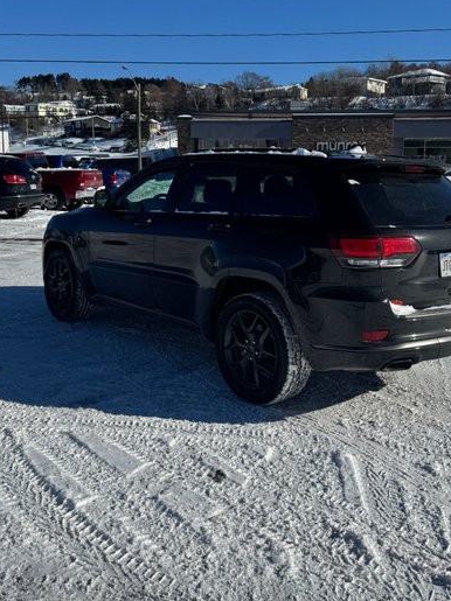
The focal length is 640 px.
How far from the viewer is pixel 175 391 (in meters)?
4.69

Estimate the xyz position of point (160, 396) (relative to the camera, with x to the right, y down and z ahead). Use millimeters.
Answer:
(-458, 672, 4607)

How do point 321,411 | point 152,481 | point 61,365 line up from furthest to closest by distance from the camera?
point 61,365
point 321,411
point 152,481

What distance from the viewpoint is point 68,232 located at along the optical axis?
637 centimetres

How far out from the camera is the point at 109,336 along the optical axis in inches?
238

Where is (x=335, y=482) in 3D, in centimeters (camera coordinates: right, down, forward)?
(59, 96, 346)

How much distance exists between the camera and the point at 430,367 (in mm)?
5314

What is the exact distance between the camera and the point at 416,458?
373cm

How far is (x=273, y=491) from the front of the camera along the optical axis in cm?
336

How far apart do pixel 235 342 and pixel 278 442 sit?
88 cm

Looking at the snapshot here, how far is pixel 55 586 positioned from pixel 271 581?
0.87m

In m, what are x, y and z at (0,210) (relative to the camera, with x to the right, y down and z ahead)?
(-5.96, -2.40, 16.93)

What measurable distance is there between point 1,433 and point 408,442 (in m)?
2.48

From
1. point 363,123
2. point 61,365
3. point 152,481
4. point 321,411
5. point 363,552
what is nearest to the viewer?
point 363,552

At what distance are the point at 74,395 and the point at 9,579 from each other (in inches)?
78.4

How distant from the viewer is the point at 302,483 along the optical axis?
3445 mm

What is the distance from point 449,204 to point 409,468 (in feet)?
6.17

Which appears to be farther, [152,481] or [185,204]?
[185,204]

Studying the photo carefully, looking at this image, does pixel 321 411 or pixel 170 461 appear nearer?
pixel 170 461

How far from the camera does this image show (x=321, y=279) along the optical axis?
3.98 metres

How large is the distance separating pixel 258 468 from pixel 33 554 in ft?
4.14

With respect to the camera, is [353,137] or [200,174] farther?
[353,137]

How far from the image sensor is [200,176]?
5.09 m
